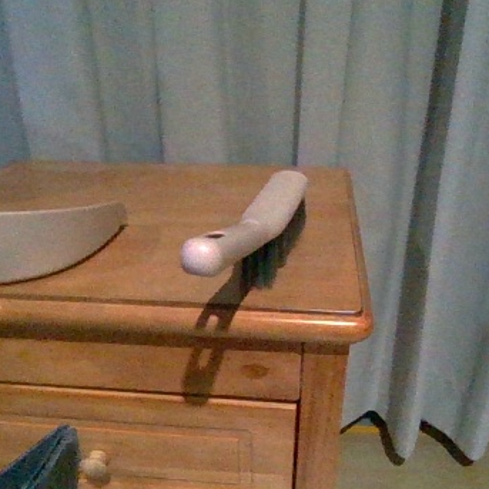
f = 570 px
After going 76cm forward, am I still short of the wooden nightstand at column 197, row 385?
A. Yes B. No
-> B
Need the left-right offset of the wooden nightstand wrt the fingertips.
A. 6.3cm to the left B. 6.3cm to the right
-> A
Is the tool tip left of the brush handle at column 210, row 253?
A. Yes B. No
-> B
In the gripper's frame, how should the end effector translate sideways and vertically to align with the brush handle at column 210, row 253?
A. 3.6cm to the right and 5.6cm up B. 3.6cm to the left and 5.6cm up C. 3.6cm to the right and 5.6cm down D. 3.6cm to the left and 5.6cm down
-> D
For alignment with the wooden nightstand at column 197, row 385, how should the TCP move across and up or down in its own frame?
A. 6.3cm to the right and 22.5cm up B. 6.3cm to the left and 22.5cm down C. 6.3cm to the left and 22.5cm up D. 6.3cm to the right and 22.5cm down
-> B
